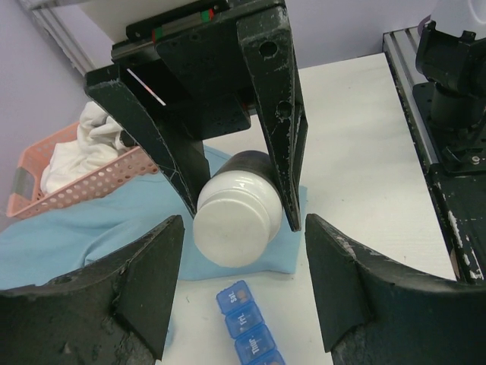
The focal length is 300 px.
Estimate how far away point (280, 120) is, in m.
0.15
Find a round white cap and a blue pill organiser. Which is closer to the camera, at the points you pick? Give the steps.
Round white cap: at (231, 222), depth ≈ 14.5 cm
Blue pill organiser: at (255, 346), depth ≈ 29.9 cm
Comparison: 14.5 < 29.9
Closer: round white cap
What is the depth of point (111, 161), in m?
0.48
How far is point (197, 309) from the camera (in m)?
0.37
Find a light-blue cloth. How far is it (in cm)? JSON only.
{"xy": [53, 243], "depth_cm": 46.6}
